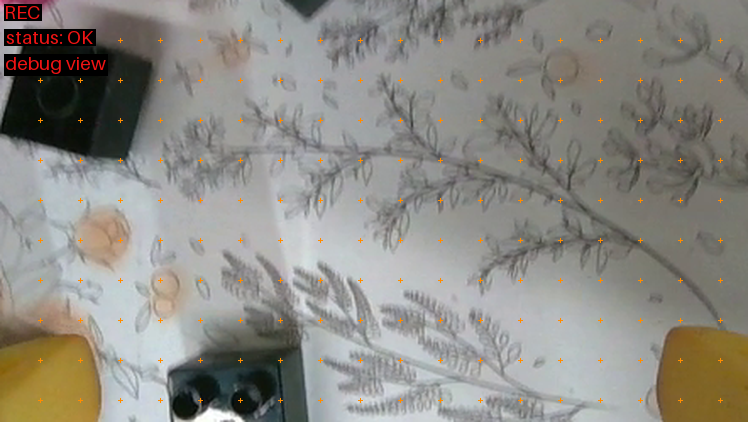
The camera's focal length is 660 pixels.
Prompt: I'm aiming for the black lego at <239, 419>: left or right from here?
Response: left

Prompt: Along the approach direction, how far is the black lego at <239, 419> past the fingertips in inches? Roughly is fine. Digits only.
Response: 2

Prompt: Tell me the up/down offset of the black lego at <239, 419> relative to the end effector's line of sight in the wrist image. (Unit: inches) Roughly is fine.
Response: 3 down

